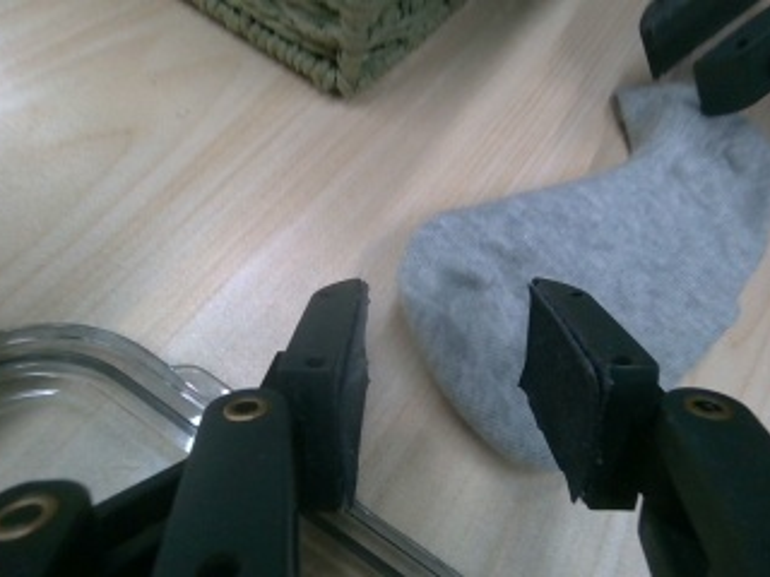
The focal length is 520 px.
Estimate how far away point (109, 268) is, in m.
0.117
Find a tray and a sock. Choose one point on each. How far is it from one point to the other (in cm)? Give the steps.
Tray: at (32, 397), depth ≈ 10.0 cm
Sock: at (609, 258), depth ≈ 14.1 cm
Gap across the image ≈ 13.2 cm
Depth gap = 14.1 − 10.0 = 4.1 cm
Straight-line distance = √(gap across the image² + depth gap²) = √(13.2² + 4.1²) = 13.8 cm
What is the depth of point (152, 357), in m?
0.109
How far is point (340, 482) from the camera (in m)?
0.075
